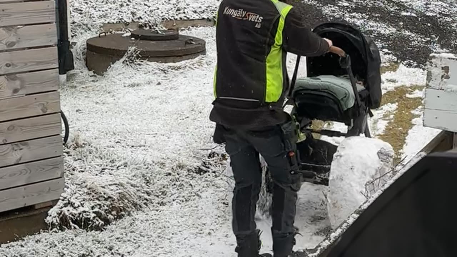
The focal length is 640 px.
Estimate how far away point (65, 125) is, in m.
5.512
